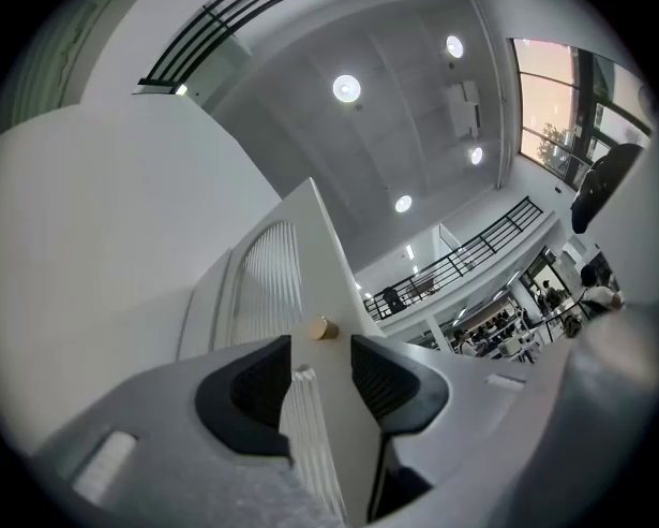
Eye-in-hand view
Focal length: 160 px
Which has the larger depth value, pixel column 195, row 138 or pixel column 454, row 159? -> pixel column 454, row 159
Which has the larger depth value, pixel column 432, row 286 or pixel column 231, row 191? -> pixel column 432, row 286
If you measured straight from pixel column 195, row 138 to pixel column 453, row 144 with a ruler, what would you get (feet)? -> 19.9
